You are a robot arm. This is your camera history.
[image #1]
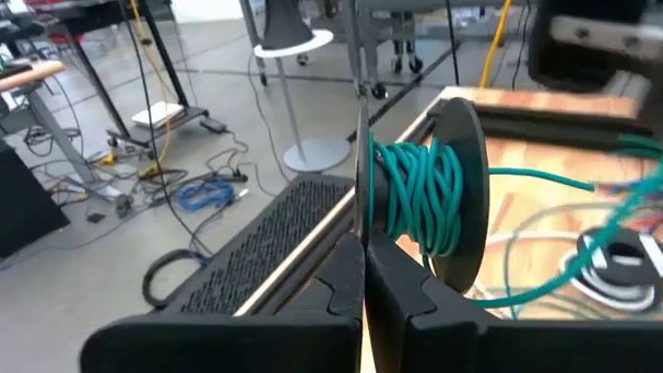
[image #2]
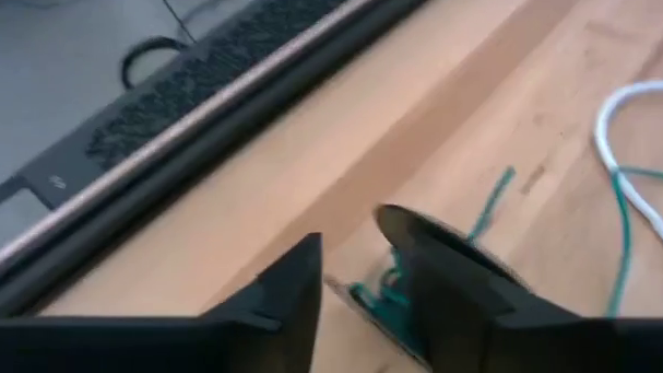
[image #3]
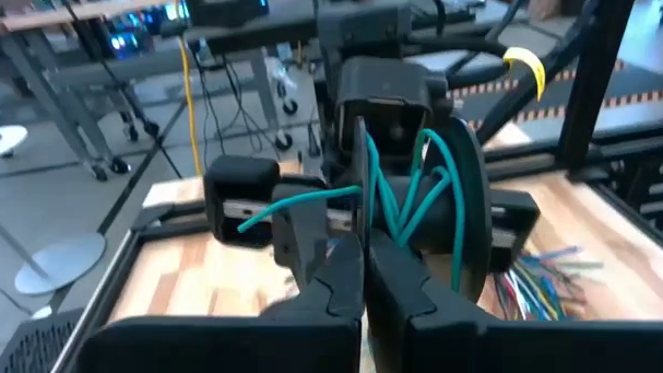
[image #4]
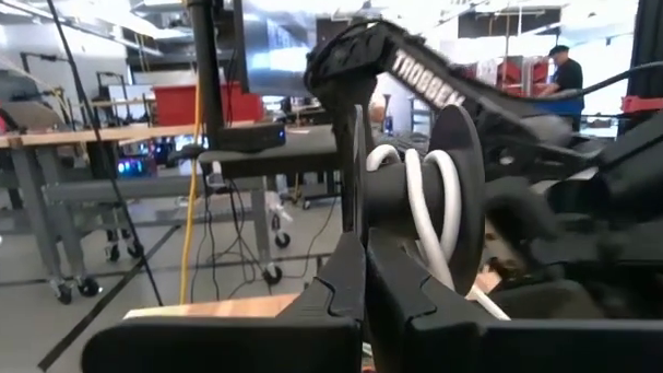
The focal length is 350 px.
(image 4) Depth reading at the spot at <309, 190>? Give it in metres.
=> ~3.76 meters
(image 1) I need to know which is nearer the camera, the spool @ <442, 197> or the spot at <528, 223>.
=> The spool @ <442, 197>
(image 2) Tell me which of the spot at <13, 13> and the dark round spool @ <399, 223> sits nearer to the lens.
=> The dark round spool @ <399, 223>
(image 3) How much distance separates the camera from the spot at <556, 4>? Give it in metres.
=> ~3.65 meters
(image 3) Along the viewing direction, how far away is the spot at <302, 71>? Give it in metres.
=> ~3.45 meters
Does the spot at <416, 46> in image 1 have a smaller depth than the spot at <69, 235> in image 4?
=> No
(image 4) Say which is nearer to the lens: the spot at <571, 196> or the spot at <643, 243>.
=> The spot at <643, 243>
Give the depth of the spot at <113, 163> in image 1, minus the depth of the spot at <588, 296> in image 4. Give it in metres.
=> 2.27 meters
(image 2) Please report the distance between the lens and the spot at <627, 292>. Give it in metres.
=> ~0.16 meters
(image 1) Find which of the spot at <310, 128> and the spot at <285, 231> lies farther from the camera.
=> The spot at <310, 128>
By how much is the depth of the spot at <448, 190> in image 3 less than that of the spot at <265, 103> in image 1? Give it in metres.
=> 2.76 meters
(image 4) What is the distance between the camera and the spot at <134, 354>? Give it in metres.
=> ~0.03 meters
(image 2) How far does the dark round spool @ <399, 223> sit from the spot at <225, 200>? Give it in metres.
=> ~0.10 meters
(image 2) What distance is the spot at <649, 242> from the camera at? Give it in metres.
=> ~0.17 meters
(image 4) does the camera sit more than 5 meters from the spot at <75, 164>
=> No
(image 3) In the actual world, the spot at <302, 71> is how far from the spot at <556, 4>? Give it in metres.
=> ~2.74 meters
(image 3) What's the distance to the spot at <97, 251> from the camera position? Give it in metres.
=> ~1.72 meters
